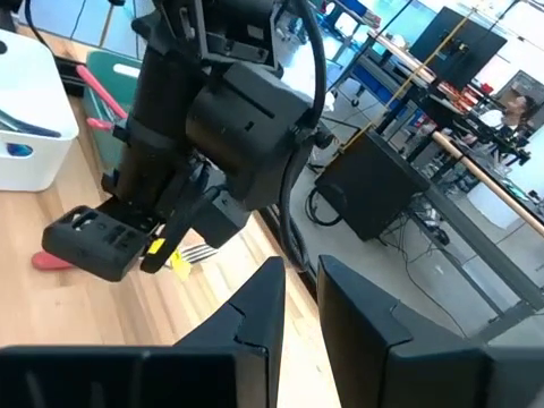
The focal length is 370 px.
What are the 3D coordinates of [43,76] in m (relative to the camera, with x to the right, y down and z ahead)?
(-0.278, -0.155, 0.441)

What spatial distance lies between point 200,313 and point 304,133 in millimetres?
267

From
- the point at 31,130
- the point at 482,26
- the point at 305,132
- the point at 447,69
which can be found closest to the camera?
the point at 305,132

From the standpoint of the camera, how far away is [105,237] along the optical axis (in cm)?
23.4

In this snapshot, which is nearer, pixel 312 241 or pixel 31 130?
pixel 31 130

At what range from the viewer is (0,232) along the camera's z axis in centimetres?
34.1

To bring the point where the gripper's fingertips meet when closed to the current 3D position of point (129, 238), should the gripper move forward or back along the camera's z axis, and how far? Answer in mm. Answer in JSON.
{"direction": "forward", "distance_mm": 136}

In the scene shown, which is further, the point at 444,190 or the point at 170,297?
the point at 444,190

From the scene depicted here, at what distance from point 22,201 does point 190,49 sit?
0.283m

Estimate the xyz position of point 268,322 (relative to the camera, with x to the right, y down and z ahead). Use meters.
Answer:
(-0.001, 0.021, 0.066)

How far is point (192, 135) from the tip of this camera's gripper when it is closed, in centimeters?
14.8

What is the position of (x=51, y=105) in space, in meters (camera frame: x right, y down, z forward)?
(-0.255, -0.114, 0.421)

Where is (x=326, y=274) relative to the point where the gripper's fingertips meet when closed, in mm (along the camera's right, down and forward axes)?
(4, -2, -19)

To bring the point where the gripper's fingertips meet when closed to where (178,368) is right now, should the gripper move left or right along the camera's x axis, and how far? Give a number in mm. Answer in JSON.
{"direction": "left", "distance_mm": 18}

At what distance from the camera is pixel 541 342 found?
305.3 cm

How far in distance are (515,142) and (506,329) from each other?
1415mm

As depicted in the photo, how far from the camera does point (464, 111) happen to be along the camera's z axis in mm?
2836

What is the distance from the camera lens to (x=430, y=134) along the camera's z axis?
8.960ft

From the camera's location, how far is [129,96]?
0.603 metres

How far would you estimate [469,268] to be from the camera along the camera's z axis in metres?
3.032

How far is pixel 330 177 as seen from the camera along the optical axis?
264.7 centimetres

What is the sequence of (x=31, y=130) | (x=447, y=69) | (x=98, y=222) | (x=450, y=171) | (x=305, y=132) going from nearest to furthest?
(x=305, y=132), (x=98, y=222), (x=31, y=130), (x=447, y=69), (x=450, y=171)

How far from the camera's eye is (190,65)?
0.229 meters

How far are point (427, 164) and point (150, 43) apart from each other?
2.971 metres

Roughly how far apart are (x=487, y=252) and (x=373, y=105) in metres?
2.440

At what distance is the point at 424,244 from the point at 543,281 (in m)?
0.967

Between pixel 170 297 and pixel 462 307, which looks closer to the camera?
pixel 170 297
